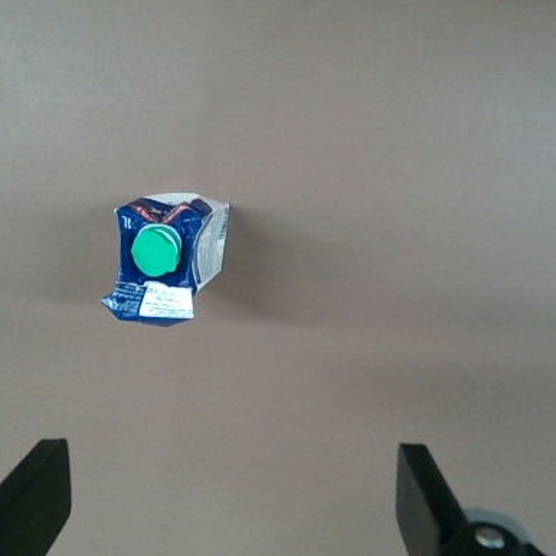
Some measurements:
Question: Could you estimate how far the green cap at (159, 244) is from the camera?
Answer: Roughly 35.8 centimeters from the viewpoint.

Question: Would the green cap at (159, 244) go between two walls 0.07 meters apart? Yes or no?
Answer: yes

